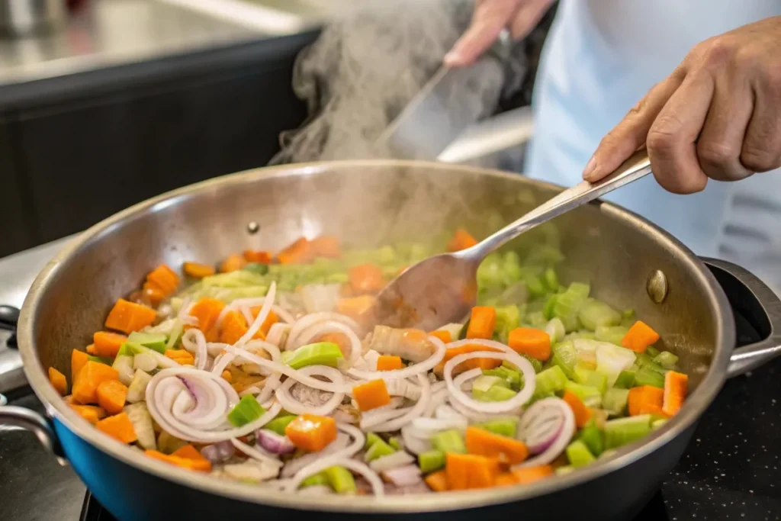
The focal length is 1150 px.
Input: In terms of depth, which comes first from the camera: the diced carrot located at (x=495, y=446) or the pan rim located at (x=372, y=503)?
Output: the pan rim
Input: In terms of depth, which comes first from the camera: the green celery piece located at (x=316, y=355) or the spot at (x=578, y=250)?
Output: the green celery piece located at (x=316, y=355)
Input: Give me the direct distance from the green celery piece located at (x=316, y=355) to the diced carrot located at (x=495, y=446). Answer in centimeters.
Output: 11.4 cm
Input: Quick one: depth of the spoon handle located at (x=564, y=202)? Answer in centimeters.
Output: 62.5 cm
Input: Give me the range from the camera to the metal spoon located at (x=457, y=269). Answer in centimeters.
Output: 66.8 cm
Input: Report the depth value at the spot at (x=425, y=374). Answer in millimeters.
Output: 593 mm
